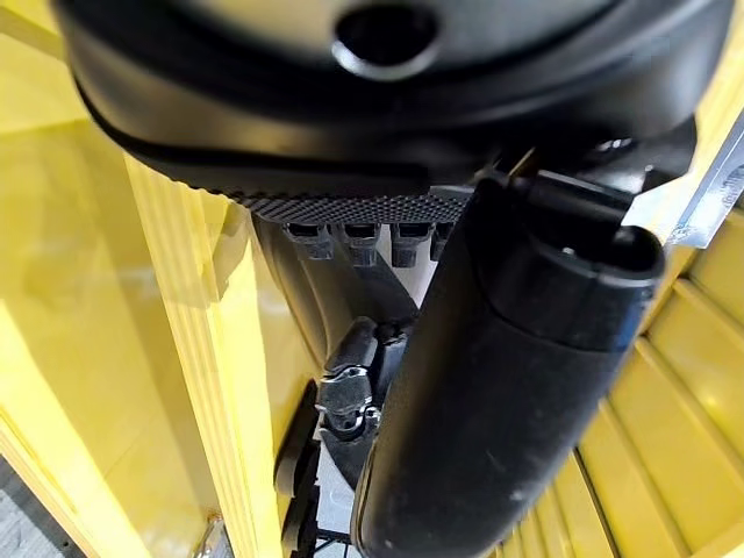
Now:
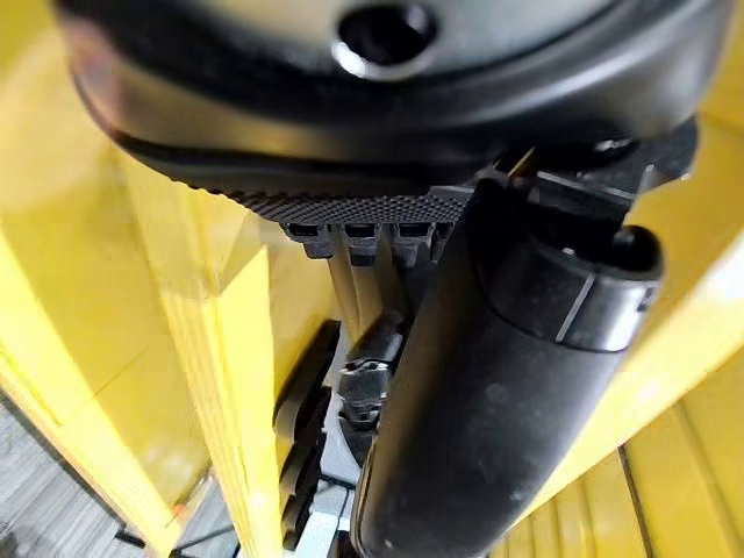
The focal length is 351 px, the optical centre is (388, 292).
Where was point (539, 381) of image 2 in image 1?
on the gripper
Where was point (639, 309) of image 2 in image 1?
on the gripper
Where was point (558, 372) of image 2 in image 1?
on the gripper
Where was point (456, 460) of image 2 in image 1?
on the gripper
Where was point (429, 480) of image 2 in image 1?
on the gripper
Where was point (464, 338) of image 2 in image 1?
on the gripper
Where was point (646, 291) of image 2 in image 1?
on the gripper
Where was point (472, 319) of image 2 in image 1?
on the gripper
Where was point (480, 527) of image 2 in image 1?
on the gripper
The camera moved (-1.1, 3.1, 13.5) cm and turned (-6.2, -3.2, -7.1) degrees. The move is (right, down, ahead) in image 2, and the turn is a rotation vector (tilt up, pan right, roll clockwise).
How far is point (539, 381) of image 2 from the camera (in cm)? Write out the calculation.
Same point in image 1: it moves with the camera, so can't triangulate
Depth by eye ≈ 6.4 cm
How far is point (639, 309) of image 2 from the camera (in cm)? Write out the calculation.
Same point in image 1: it moves with the camera, so can't triangulate
Depth by eye ≈ 5.7 cm
